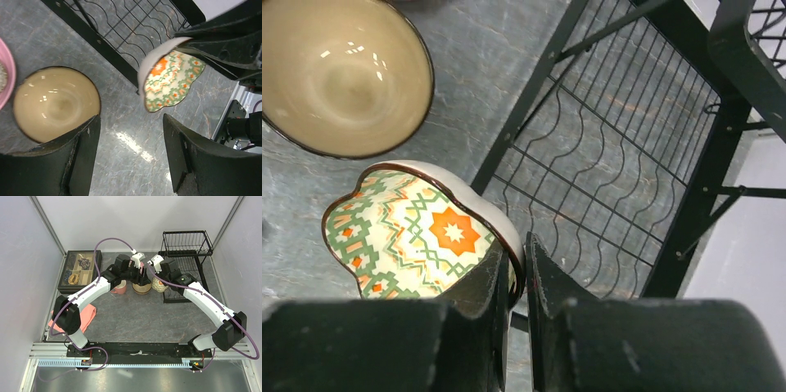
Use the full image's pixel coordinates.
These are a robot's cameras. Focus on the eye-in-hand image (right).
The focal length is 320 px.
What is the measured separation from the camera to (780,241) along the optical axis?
0.48 metres

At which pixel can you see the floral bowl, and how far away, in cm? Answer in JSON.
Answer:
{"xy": [417, 237], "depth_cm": 17.2}

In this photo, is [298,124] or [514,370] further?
[514,370]

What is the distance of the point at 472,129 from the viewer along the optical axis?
1.129 feet

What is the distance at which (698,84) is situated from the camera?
0.47 metres

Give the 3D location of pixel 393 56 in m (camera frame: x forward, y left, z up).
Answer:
(0.273, 0.110, 0.121)

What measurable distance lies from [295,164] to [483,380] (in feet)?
0.99

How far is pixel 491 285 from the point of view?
8.7 centimetres

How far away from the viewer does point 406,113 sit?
27.2cm

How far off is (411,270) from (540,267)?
100mm

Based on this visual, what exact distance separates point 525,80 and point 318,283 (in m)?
0.30

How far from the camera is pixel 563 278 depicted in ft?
0.30

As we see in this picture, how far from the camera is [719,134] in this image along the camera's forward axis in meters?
0.45

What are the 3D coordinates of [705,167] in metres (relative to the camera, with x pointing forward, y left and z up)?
(0.441, -0.254, 0.041)

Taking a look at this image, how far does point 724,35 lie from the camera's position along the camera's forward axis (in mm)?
144

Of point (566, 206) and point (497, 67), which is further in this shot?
point (566, 206)

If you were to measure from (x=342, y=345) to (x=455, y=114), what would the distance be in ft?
1.07

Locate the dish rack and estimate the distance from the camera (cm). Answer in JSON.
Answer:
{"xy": [614, 155], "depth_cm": 41.6}

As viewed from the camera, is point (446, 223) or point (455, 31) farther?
point (455, 31)
